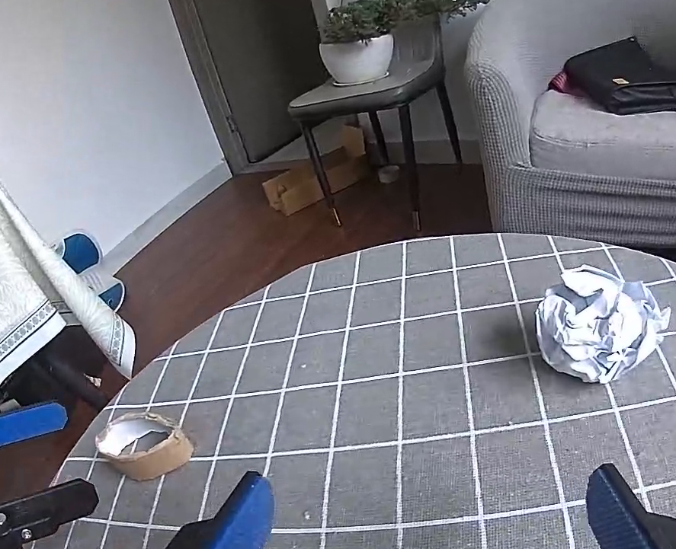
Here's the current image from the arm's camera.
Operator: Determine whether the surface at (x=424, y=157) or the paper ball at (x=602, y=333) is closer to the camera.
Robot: paper ball at (x=602, y=333)
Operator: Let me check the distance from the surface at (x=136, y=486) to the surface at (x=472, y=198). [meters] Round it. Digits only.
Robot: 1.4
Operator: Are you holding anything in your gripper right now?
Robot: No, my gripper is empty and isn't touching anything.
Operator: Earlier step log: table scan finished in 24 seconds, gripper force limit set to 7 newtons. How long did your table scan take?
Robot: 24 seconds
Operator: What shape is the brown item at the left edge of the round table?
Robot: A ring
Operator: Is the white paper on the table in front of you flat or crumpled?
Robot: Crumpled up
